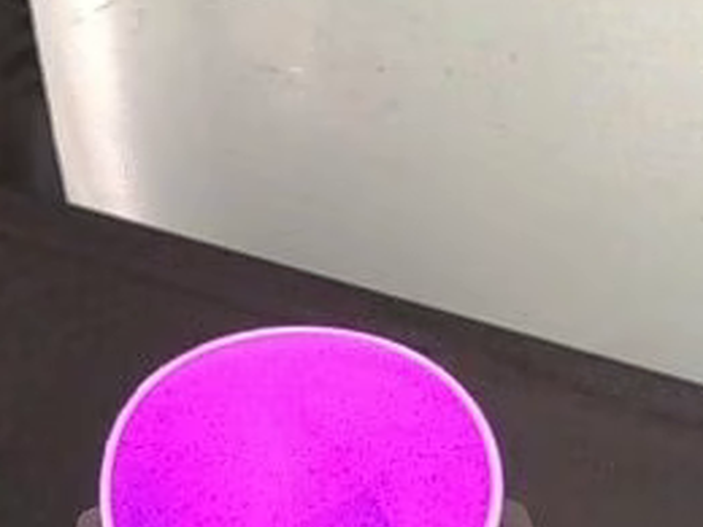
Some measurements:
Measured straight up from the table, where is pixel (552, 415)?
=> ~0 cm.
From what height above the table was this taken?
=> ~30 cm.
